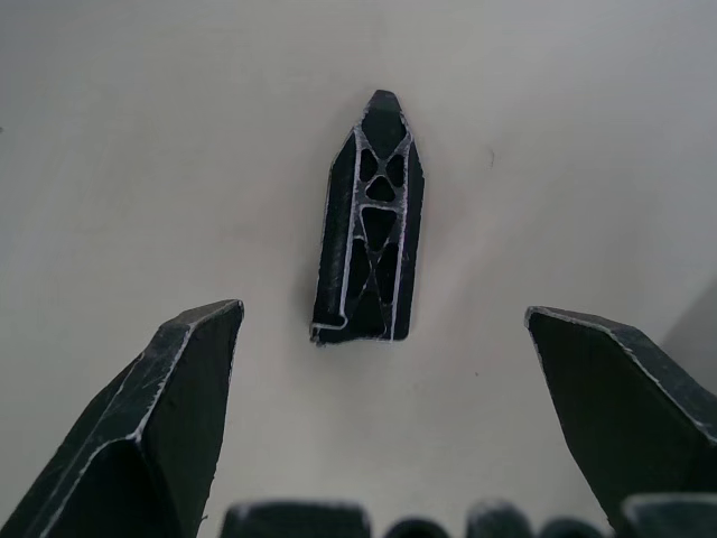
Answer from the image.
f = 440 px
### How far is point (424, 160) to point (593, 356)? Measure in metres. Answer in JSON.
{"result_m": 0.075}

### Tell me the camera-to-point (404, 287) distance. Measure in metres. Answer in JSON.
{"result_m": 0.120}

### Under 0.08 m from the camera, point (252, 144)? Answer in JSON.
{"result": false}

